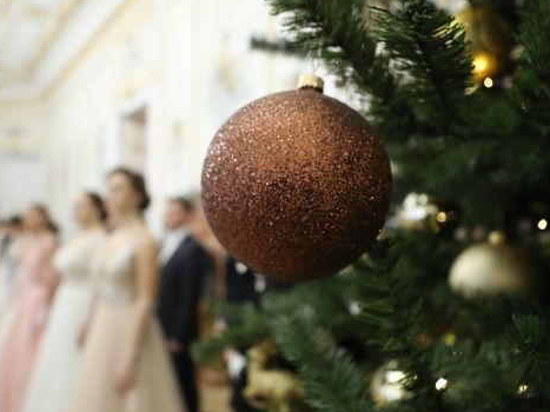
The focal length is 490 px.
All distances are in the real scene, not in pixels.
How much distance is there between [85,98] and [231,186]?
9327mm

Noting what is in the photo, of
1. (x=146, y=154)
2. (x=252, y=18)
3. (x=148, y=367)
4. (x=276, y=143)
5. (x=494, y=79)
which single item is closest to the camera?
(x=276, y=143)

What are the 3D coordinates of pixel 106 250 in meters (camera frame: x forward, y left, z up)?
(2.34, 0.81, -0.22)

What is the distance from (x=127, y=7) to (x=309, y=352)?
7018 mm

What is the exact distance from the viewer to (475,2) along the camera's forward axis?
93cm

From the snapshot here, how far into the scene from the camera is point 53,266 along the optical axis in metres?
3.65

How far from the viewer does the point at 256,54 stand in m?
4.10

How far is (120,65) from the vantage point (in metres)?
7.12

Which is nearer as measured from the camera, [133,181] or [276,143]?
[276,143]

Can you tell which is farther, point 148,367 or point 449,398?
point 148,367

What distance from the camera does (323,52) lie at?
53 centimetres

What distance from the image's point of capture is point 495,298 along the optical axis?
70cm

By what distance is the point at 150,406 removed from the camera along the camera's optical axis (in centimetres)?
205

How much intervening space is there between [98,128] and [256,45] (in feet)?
25.5

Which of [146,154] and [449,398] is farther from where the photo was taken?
[146,154]

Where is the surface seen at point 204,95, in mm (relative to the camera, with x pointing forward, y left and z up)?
(4885, 693, 1070)

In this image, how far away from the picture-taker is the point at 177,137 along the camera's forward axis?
211 inches

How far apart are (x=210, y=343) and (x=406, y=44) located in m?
0.73

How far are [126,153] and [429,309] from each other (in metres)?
6.63

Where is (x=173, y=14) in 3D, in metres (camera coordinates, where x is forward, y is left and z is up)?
(5.60, 1.13, 2.11)

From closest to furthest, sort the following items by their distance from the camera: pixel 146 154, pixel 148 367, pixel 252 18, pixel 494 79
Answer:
pixel 494 79, pixel 148 367, pixel 252 18, pixel 146 154

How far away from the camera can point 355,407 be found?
0.53 meters

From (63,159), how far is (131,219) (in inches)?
350
